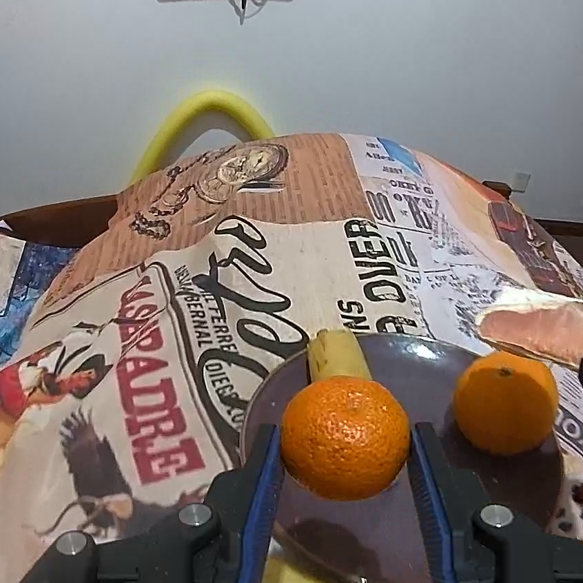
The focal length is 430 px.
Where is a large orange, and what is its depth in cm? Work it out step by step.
Pixel: (345, 429)
Endpoints: (281, 437), (408, 437)
Apparent span = 408 - 281 = 127 px
Actual span: about 3.5 cm
Distance from the camera = focal length * actual span / apparent span = 430 * 3.5 / 127 = 11.9 cm
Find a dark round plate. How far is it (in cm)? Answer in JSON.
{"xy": [368, 541], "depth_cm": 20.0}
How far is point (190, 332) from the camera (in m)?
0.298
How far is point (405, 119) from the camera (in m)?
1.379
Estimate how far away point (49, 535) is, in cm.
16.0
